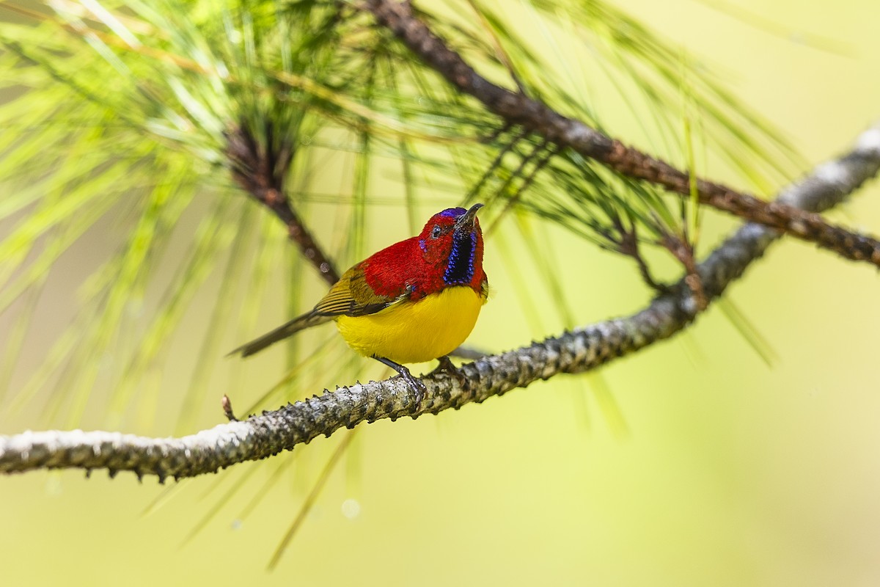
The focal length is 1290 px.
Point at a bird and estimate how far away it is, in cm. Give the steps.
Pixel: (405, 299)
Endpoints: (229, 353), (481, 258)
Span in the image = sqrt((481 - 229)^2 + (353 - 258)^2) = 269 px
Real span ≈ 8.6 cm
Distance = focal length * real span / span in the image = 1290 * 8.6 / 269 = 41.2 cm
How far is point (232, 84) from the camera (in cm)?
39.1
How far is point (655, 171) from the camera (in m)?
0.380
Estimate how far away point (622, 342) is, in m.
0.408
